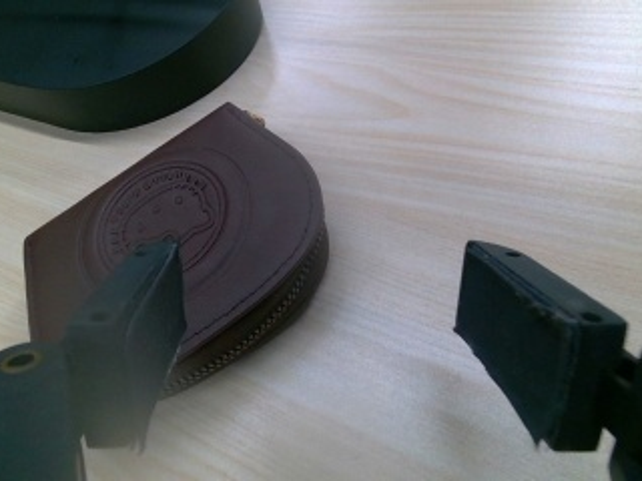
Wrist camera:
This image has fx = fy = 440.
Can the camera see the brown embossed leather zip pouch right now? True or false?
Answer:
true
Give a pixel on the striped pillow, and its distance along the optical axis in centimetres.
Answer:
can't see any striped pillow
Is the separation between the black oval metal tray seen at <59, 61> and the camera under 40 cm? True or false?
Answer:
true
